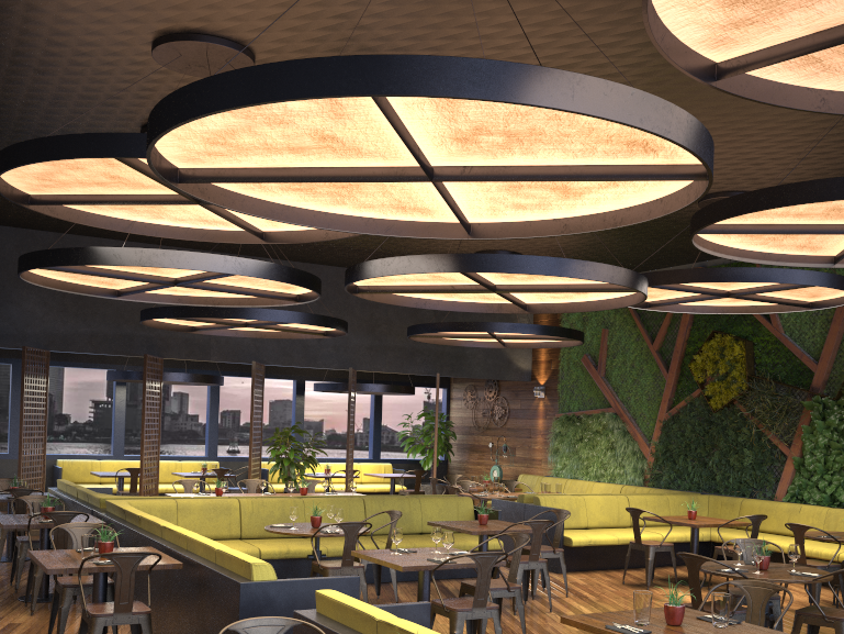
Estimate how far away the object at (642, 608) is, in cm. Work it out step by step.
Opposite edges: (642, 589), (641, 626)
True size ≈ 19.9 cm
Apparent size = √((642 − 641)² + (626 − 589)²) = 37 px
Focal length ≈ 970 px
Distance = focal length × true size ÷ apparent size = 970 × 19.9 ÷ 37 = 521.7 cm
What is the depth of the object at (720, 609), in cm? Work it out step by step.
Opposite edges: (720, 592), (722, 628)
True size ≈ 19.6 cm
Apparent size = √((722 − 720)² + (628 − 592)²) = 36 px
Distance = focal length × true size ÷ apparent size = 970 × 19.6 ÷ 36 = 528.1 cm
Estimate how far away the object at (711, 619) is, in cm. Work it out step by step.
Opposite edges: (696, 617), (742, 623)
True size ≈ 25.3 cm
Apparent size = √((742 − 696)² + (623 − 617)²) = 46 px
Distance = focal length × true size ÷ apparent size = 970 × 25.3 ÷ 46 = 533.5 cm
